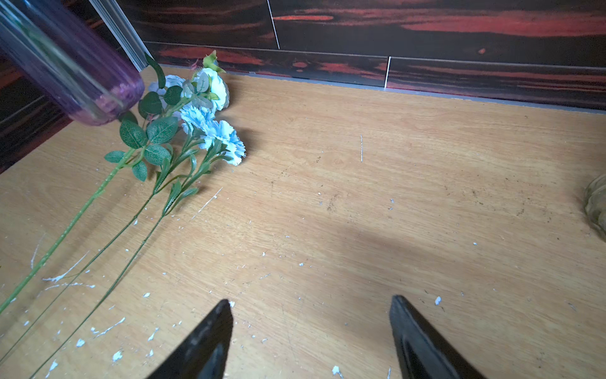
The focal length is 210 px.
**Does the gap between the lens and point <358, 71> exceed 30 cm? Reply YES or NO.**
YES

**Along the viewing direction, how far away is point <359, 210>?**
27 cm

**Is point <226, 124> further back in the scene than point <110, 328>? Reply YES or NO.**
YES

